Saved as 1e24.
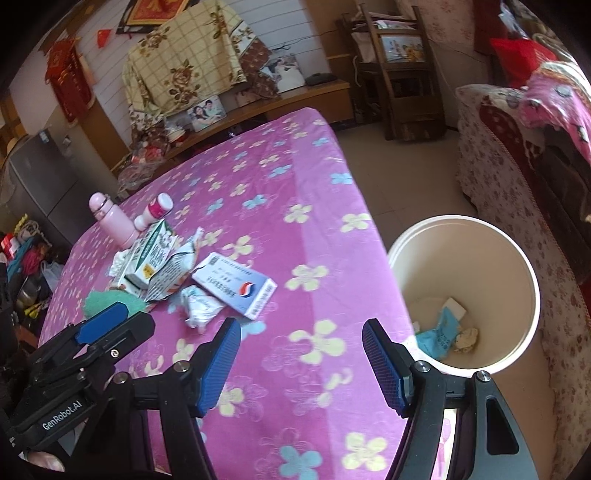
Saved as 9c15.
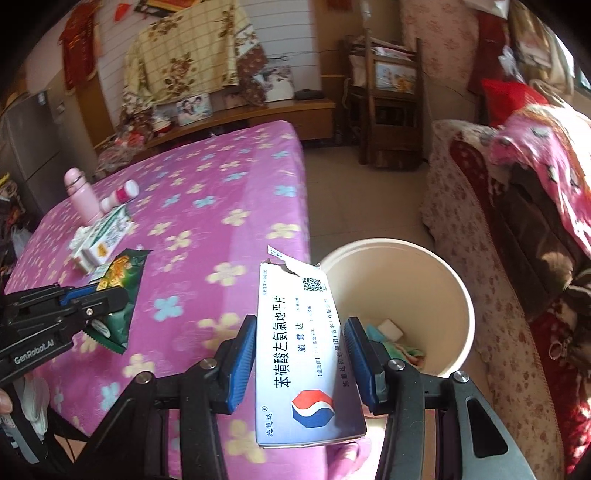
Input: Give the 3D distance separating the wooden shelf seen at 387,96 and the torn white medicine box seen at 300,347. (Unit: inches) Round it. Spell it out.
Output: fifty-six inches
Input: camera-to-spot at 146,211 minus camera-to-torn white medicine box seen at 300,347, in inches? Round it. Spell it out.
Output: eleven inches
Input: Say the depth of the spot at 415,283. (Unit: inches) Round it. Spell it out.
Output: fifteen inches
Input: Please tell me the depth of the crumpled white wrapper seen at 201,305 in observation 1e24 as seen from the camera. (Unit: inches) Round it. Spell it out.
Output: nine inches
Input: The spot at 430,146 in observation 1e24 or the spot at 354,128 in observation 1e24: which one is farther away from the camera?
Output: the spot at 354,128 in observation 1e24
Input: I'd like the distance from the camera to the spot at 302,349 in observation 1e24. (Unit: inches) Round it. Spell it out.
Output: eight inches
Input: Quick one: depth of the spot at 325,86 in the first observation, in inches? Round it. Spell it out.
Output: forty-three inches
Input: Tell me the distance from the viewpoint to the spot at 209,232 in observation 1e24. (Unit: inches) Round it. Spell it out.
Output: fourteen inches
